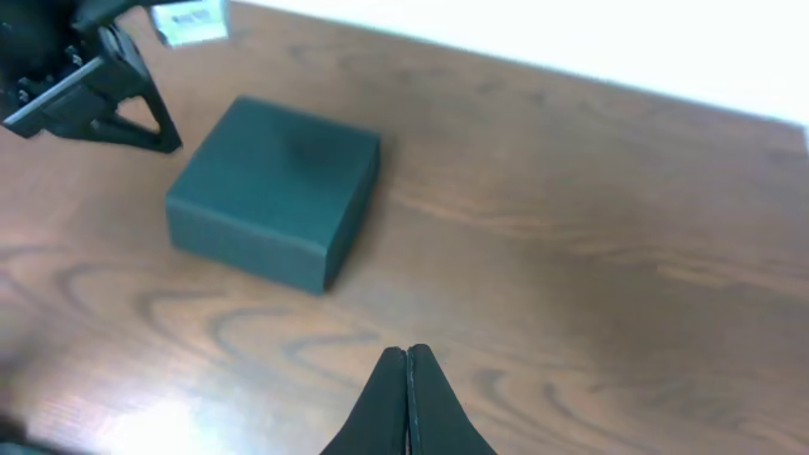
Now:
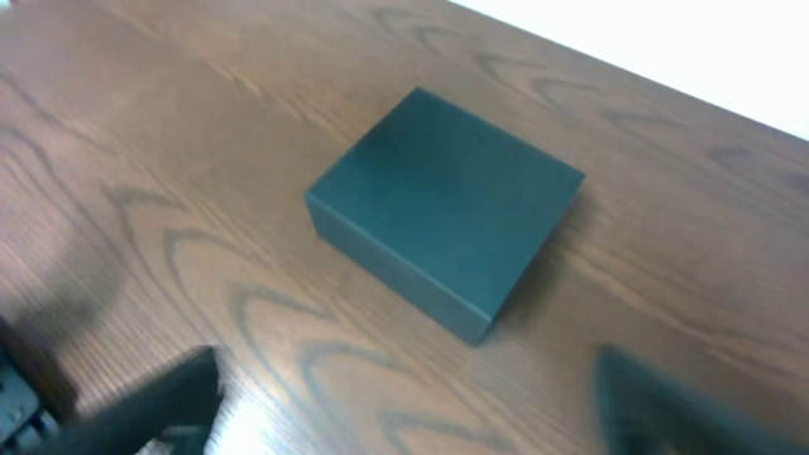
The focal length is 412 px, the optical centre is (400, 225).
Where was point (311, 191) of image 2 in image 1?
[173, 203]
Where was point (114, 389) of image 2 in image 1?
[57, 408]
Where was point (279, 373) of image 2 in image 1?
[195, 346]
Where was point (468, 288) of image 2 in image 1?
[310, 238]
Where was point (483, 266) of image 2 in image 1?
[317, 220]
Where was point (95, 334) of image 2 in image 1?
[20, 374]
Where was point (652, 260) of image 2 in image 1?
[449, 180]
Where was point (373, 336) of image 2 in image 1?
[260, 296]
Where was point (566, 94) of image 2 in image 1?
[368, 67]
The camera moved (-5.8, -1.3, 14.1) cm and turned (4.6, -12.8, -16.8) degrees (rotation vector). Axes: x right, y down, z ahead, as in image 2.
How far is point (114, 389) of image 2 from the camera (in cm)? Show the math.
Same point in image 1: (57, 408)
Lens distortion: small
With the camera's turn undone = (57, 408) rotated by (-4.6, 12.8, 16.8) degrees = (147, 334)
Parallax in y = 334 - 389 = -55 px
Pixels from centre = 334 - 225 = 109 px
Depth = (focal length * move down - pixels from centre * move ahead) / parallax = (412 * (-1.3) - 109 * 14.1) / (-55) = (-535.6 - 1536.9) / (-55) = -2072.5 / (-55) = 37.7 cm
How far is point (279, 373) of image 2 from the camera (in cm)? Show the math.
Same point in image 1: (195, 346)
Lens distortion: small
With the camera's turn undone = (195, 346) rotated by (-4.6, 12.8, 16.8) degrees = (268, 322)
Parallax in y = 322 - 373 = -51 px
Pixels from centre = 322 - 225 = 97 px
Depth = (focal length * move down - pixels from centre * move ahead) / parallax = (412 * (-1.3) - 97 * 14.1) / (-51) = (-535.6 - 1367.7) / (-51) = -1903.3 / (-51) = 37.3 cm
